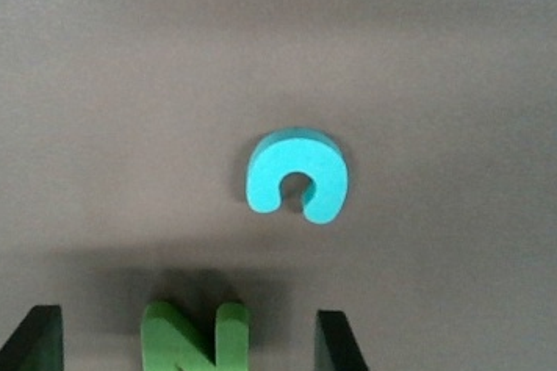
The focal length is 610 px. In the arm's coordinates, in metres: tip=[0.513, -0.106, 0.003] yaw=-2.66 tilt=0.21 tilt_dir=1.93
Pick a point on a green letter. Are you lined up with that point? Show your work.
Green letter: pixel (174, 346)
Where the gripper would land: (188, 347)
Offset right in the image ≈ -0.004 m
Offset up in the image ≈ 0.001 m
Image right, in the arm's axes = (cos(yaw), sin(yaw)) = (cos(-2.66), sin(-2.66)) = (-0.886, -0.463)
Image up, in the arm's axes = (-sin(yaw), cos(yaw)) = (0.463, -0.886)
Move = offset right · image right + offset up · image up = -0.004 · (-0.886, -0.463) + 0.001 · (0.463, -0.886) = (0.004, 0.001) m
Target = tip + move = (0.513, -0.106) + (0.004, 0.001) = (0.517, -0.105) m
Length of the move = √(0.004² + 0.001²) = 0.004 m
Lined up (within 0.02 m)? 0.004 < 0.02, so yes
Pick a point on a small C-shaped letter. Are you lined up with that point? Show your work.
Small C-shaped letter: pixel (291, 151)
Where the gripper would land: (188, 347)
Offset right in the image ≈ 0.027 m
Offset up in the image ≈ 0.058 m
Image right, in the arm's axes = (cos(yaw), sin(yaw)) = (cos(-2.66), sin(-2.66)) = (-0.886, -0.463)
Image up, in the arm's axes = (-sin(yaw), cos(yaw)) = (0.463, -0.886)
Move = offset right · image right + offset up · image up = 0.027 · (-0.886, -0.463) + 0.058 · (0.463, -0.886) = (0.003, -0.064) m
Target = tip + move = (0.513, -0.106) + (0.003, -0.064) = (0.516, -0.170) m
Length of the move = √(0.003² + (-0.064)²) = 0.064 m
Lined up (within 0.02 m)? 0.064 ≥ 0.02, so no
